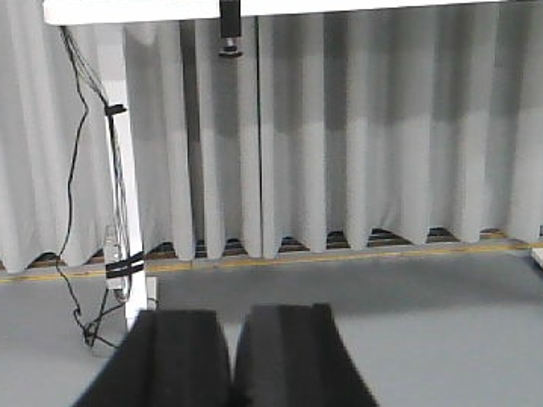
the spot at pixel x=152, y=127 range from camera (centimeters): 184.5
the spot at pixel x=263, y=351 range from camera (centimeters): 10.3
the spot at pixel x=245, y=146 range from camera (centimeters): 185.5
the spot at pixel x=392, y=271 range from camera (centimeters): 199.2
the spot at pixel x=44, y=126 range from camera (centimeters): 181.2
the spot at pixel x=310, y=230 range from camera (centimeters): 199.6
